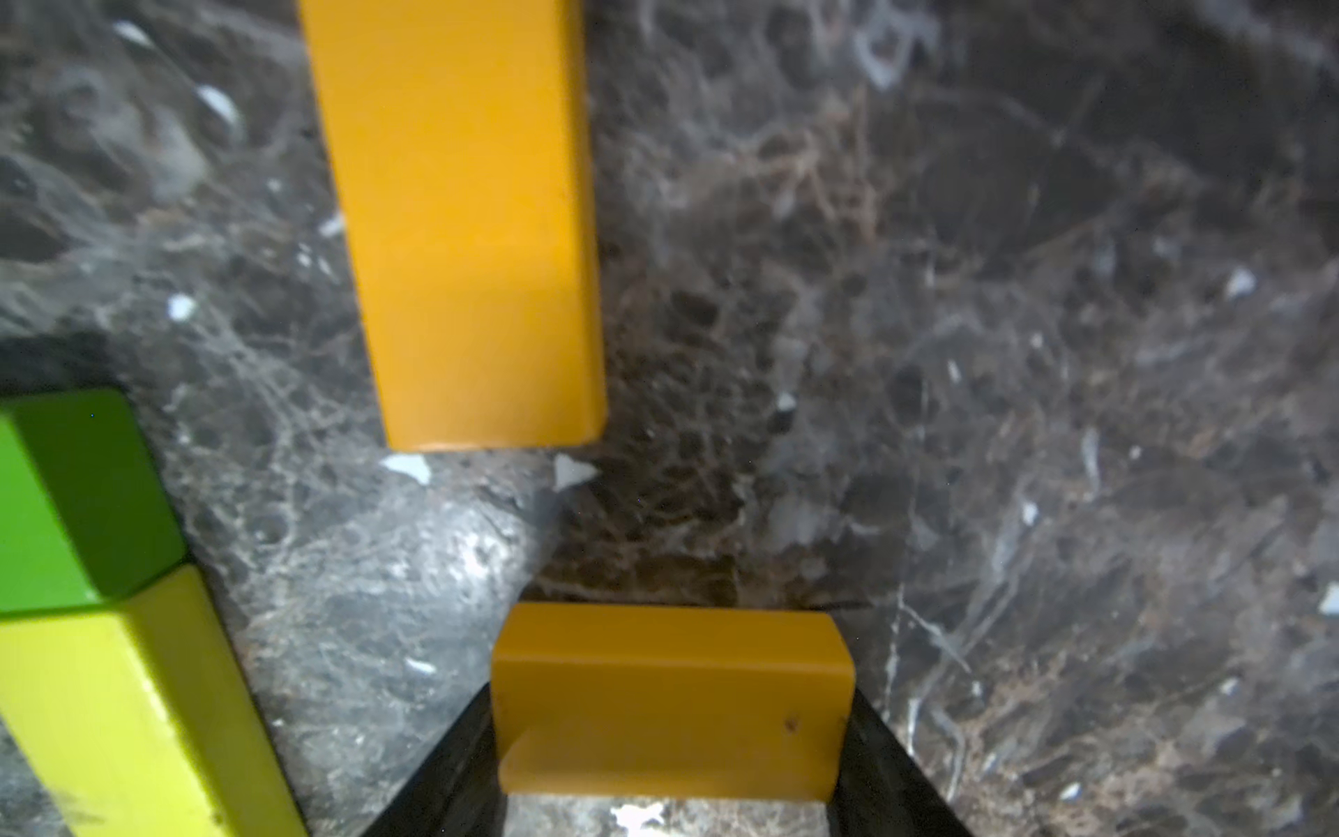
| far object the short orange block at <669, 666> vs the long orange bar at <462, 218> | the short orange block |
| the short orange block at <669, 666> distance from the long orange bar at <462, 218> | 0.068 metres |
